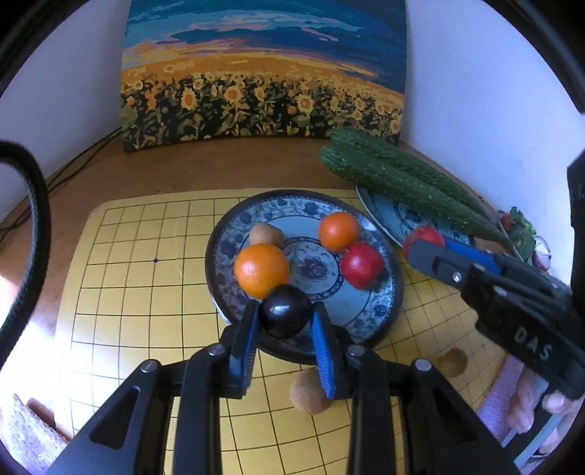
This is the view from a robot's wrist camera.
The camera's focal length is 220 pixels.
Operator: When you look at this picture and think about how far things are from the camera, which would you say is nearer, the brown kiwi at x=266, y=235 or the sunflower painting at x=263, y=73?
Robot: the brown kiwi
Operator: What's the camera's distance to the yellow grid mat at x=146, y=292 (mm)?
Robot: 136 millimetres
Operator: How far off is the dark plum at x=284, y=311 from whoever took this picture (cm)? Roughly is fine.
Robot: 11 centimetres
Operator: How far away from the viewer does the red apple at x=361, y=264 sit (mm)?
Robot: 141 millimetres
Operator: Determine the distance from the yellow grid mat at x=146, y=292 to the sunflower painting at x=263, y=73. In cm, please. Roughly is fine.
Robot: 31 centimetres
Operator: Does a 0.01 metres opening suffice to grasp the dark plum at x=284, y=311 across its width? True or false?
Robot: false
